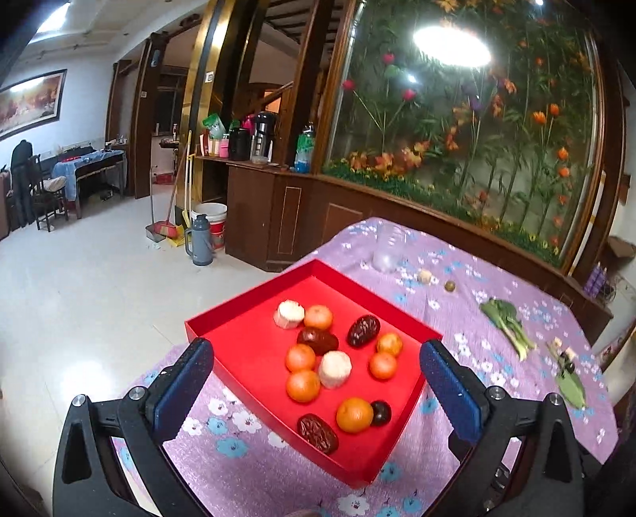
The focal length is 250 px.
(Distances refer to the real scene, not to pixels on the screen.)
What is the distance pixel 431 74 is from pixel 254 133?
1.303m

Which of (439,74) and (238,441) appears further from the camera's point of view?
(439,74)

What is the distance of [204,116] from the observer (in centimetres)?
153.9

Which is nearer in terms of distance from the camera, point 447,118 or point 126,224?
point 447,118

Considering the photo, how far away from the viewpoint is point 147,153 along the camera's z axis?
2.579 m

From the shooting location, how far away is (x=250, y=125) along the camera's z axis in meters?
1.629

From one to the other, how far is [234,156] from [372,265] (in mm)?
1440

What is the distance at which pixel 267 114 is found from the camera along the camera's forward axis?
155.7 cm

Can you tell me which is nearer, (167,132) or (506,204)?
(506,204)

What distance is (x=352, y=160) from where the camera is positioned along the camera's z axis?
1.420 metres

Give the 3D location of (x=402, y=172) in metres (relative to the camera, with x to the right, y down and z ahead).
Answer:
(0.506, -0.563, 1.308)

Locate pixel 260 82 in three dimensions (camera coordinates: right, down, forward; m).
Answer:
(-0.508, -1.644, 1.671)

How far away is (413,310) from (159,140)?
5.001m

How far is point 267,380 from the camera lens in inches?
9.10

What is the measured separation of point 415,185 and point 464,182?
310mm

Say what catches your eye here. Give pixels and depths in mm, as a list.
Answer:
- red tray [239,302]: 284 mm
- dark plum [381,412]: 202 mm

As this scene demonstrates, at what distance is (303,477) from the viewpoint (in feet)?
0.501

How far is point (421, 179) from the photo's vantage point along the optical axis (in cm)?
129.1
